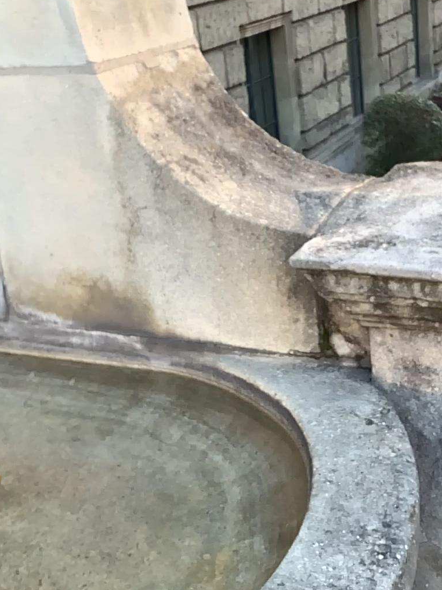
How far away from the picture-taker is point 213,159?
1.87 m

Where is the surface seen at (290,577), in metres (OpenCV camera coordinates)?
(0.09, 0.36, 1.23)

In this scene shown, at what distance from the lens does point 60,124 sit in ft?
6.03

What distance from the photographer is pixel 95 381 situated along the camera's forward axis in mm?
2112

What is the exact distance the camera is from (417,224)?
63.2 inches

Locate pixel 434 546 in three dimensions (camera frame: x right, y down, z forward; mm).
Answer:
(402, 471, 1771)

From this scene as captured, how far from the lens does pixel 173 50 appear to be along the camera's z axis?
197cm

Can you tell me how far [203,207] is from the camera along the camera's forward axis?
175 cm

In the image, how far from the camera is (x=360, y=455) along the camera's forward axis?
145 centimetres

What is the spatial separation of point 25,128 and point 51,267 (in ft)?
0.99

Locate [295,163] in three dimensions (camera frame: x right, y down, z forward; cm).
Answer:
(16, -28, 200)

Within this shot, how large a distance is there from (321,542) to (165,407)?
2.49ft

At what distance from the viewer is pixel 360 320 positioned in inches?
64.4

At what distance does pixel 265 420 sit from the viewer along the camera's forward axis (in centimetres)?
181
